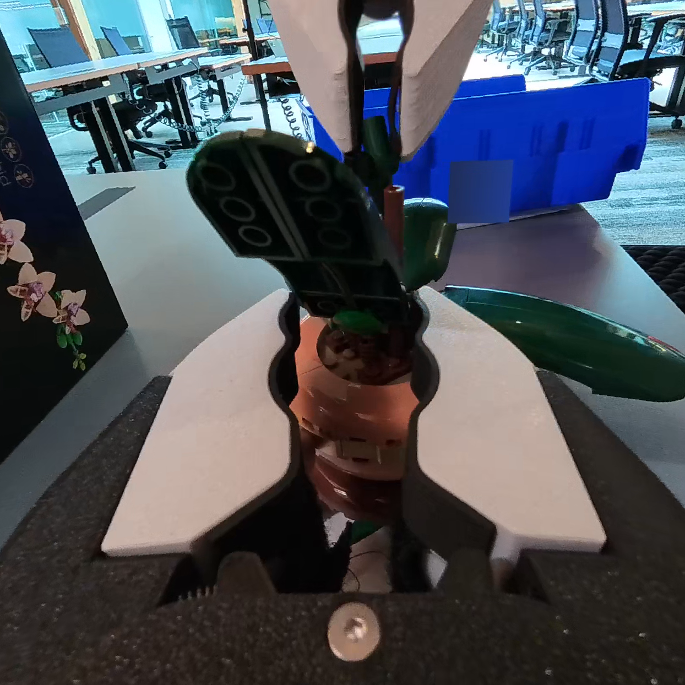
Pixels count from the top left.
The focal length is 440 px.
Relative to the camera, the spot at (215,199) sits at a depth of 82 millimeters.
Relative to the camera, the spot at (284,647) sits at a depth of 50 millimeters.
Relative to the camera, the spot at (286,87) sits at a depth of 1766 millimeters.
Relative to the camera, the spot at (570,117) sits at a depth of 353 millimeters.
